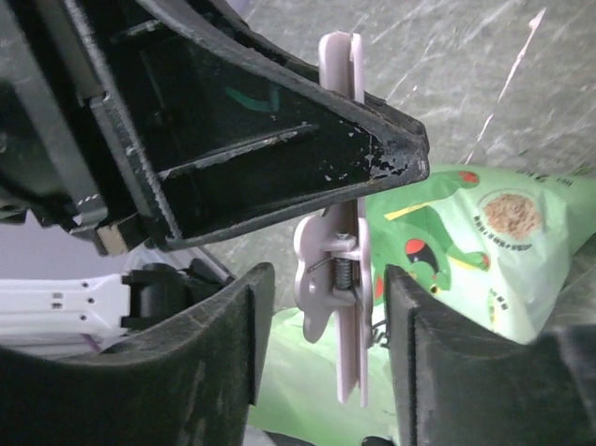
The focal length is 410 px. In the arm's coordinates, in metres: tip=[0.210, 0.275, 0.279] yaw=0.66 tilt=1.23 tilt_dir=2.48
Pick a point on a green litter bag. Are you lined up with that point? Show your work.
Green litter bag: at (482, 229)
Going straight down, the gripper lands at: (482, 306)
Error right in the image ≈ 0.008 m
Error up in the image ≈ 0.053 m
Image right, in the arm's axes = (cos(yaw), sin(yaw)) = (cos(0.66), sin(0.66)) = (0.790, 0.613)
Image up, in the arm's axes = (-sin(yaw), cos(yaw)) = (-0.613, 0.790)
Move = error right * image right + error up * image up = 0.008 * (0.790, 0.613) + 0.053 * (-0.613, 0.790) = (-0.026, 0.047) m
New position = tip + move = (0.210, 0.275) + (-0.026, 0.047) = (0.184, 0.322) m
Length of the move = sqrt((-0.026)^2 + 0.047^2) = 0.054 m
Lined up (within 0.02 m)? 0.054 >= 0.02, so no
